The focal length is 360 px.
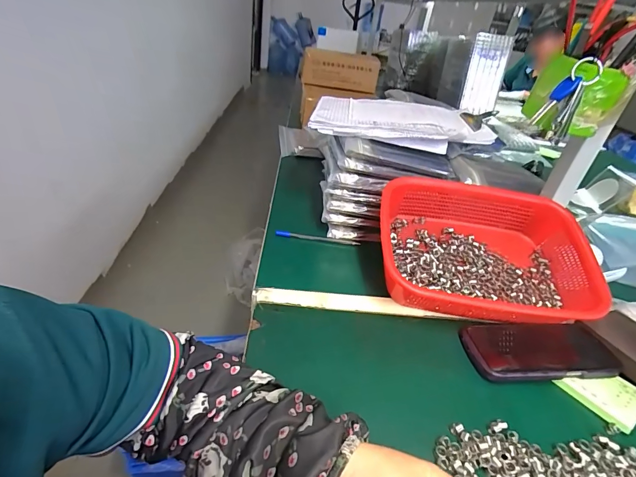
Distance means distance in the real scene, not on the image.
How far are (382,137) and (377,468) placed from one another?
46.1 cm

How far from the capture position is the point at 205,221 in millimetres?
2097

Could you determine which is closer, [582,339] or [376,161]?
[582,339]

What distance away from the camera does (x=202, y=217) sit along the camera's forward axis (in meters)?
2.111

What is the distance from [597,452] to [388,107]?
0.606 meters

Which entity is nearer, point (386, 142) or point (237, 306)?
point (386, 142)

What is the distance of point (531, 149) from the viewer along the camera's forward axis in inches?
52.75

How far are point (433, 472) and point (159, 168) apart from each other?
6.117ft

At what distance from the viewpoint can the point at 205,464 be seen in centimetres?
27.0

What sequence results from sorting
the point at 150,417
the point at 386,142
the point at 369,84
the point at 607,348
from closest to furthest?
the point at 150,417, the point at 607,348, the point at 386,142, the point at 369,84

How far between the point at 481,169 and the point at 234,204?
1.848 meters

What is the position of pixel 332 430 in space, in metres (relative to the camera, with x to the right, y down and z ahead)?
(0.010, 0.138, 0.257)

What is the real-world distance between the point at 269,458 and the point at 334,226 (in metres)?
0.399

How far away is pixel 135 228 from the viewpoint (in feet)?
6.102

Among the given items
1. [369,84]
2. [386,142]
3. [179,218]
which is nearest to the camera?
[386,142]

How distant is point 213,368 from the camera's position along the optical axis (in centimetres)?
30.0

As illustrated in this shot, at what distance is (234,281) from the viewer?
1.626m

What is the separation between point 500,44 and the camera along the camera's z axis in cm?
150.4

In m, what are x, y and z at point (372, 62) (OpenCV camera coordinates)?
(0.193, -0.625, 1.273)

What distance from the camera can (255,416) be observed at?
0.911ft

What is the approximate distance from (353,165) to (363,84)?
843 mm

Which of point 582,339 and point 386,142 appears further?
point 386,142

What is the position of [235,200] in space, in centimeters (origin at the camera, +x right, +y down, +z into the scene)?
(-52.6, -23.9, 228.1)
